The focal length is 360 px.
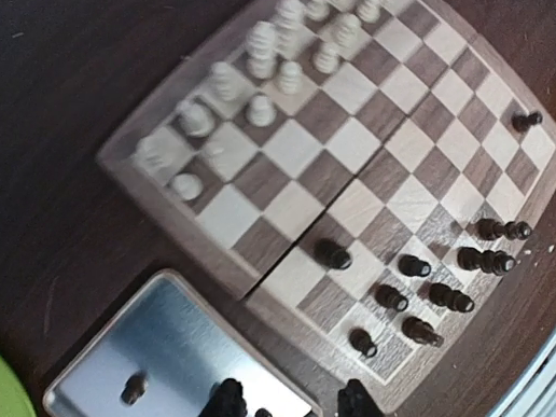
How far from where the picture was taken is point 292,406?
256mm

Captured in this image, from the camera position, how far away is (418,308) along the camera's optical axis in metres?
0.240

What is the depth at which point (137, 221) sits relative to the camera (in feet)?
0.845

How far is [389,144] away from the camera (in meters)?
0.243

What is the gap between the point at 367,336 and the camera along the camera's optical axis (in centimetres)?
22.8

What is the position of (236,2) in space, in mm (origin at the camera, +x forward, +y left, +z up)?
(269, 36, 172)

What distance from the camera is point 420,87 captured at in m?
0.247

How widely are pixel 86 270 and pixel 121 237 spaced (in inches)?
1.60

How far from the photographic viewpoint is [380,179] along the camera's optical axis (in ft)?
0.793

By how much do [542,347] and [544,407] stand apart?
73 millimetres

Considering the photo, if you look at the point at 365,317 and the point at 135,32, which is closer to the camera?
the point at 365,317

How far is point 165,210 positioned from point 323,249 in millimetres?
108

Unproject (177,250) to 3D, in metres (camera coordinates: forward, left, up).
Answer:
(0.258, 0.074, -0.031)

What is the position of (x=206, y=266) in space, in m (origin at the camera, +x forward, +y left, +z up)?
(0.233, 0.047, -0.038)

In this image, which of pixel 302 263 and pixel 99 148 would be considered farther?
pixel 99 148

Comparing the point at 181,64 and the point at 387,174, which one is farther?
the point at 181,64

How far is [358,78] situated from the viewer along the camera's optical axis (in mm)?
245

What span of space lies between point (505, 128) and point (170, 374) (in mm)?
329

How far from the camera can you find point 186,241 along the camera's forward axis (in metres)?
0.233

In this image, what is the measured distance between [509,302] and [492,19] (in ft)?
0.890

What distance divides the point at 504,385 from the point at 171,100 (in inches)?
14.75
